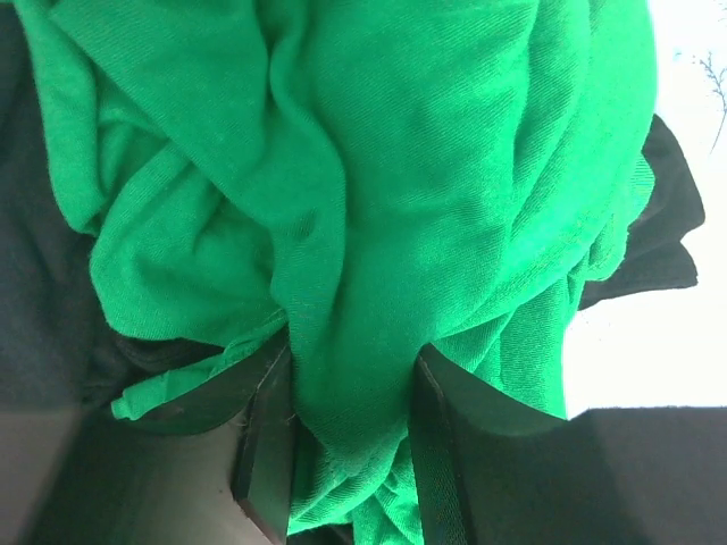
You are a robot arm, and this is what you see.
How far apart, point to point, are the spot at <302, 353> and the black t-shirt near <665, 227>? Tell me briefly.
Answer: About 15.6 centimetres.
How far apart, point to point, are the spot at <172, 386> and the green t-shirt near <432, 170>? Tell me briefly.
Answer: About 10.9 centimetres.
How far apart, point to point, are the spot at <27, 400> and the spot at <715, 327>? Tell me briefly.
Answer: About 33.7 centimetres.
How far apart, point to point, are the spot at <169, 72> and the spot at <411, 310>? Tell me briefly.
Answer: About 8.1 centimetres.
